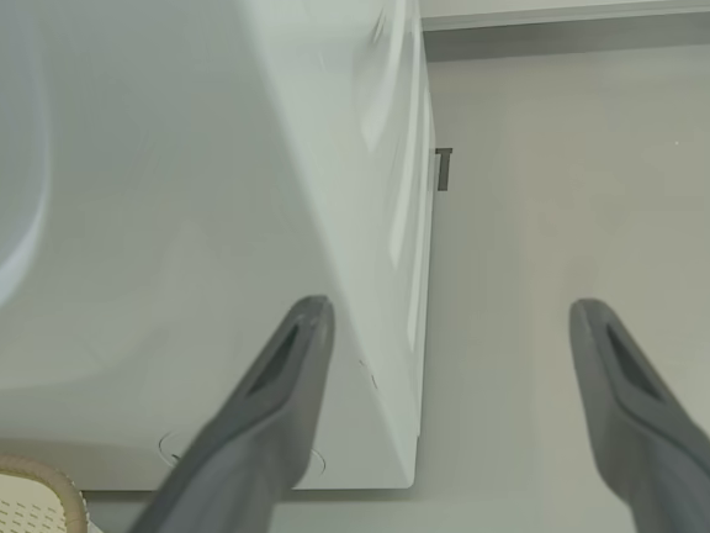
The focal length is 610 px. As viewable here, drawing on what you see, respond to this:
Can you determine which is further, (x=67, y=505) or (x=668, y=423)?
(x=67, y=505)

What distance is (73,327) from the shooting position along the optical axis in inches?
12.61

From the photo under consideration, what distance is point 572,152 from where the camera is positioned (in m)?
0.72

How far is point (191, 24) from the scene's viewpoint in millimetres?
189

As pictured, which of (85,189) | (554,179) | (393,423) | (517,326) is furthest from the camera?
(554,179)

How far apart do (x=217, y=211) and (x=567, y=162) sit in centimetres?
56.4

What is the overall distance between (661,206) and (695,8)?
0.34 metres

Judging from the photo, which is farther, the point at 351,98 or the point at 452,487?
the point at 452,487

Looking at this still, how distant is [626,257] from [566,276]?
69 millimetres

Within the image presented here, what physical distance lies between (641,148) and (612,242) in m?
0.17

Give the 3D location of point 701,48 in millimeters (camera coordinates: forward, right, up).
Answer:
(823, 501, 317)

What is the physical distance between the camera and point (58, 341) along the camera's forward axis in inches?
13.02

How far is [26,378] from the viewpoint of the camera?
36.4 centimetres

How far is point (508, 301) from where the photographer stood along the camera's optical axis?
585 millimetres

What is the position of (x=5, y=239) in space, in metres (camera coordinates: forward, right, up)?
(0.292, -0.159, 0.012)

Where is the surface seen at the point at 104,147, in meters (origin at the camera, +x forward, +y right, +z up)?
(0.229, -0.091, 0.043)

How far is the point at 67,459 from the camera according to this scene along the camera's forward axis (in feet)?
1.49

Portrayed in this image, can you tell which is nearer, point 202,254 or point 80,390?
point 202,254

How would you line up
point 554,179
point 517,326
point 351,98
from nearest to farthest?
point 351,98, point 517,326, point 554,179

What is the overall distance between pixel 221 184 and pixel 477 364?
1.204 ft

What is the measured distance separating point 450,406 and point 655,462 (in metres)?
0.46

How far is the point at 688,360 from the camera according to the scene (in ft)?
1.66

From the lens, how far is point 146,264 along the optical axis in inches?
10.89
